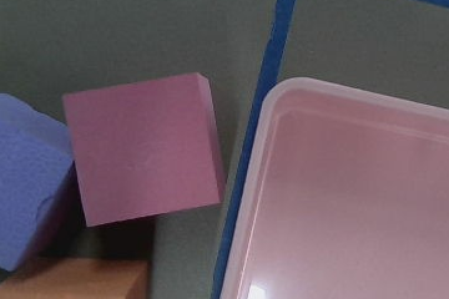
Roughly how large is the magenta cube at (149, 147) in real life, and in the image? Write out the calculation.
Actual size ≈ 6.0 cm
Opposite edges: (75, 160), (216, 136)
Size in the image = √((216 - 75)² + (160 - 136)²) = 143 px
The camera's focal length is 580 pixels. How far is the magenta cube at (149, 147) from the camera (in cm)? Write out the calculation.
Distance from the camera = focal length · actual size / size in the image = 580 · 6.0 / 143 = 24.3 cm
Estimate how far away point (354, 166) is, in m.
0.317
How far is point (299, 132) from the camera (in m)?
0.312
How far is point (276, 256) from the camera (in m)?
0.317
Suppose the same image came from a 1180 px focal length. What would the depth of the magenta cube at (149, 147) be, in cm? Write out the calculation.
Distance from the camera = focal length · actual size / size in the image = 1180 · 6.0 / 143 = 49.5 cm
